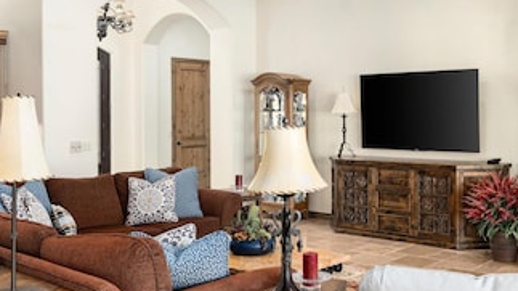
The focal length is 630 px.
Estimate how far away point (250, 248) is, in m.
4.125
